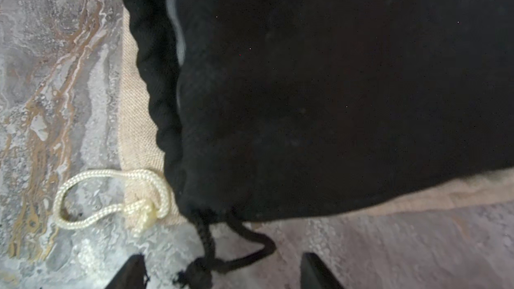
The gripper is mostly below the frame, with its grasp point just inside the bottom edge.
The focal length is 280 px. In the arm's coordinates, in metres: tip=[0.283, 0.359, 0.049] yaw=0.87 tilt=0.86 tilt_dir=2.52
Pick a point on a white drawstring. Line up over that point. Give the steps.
White drawstring: at (146, 210)
Spot straight below the gripper: (226, 262)
Gap right in the image ≈ -0.039 m
Gap up in the image ≈ 0.020 m
Image right, in the arm's axes = (cos(yaw), sin(yaw)) = (cos(0.87), sin(0.87)) = (0.645, 0.764)
Image up, in the arm's axes = (-sin(yaw), cos(yaw)) = (-0.764, 0.645)
Move = gap right × image right + gap up × image up = -0.039 × (0.645, 0.764) + 0.020 × (-0.764, 0.645) = (-0.040, -0.017) m
Target = tip + move = (0.283, 0.359) + (-0.040, -0.017) = (0.243, 0.342) m
Distance to move = √((-0.040)² + (-0.017)²) = 0.043 m
Lined up already (within 0.02 m)? 0.043 ≥ 0.02, so no
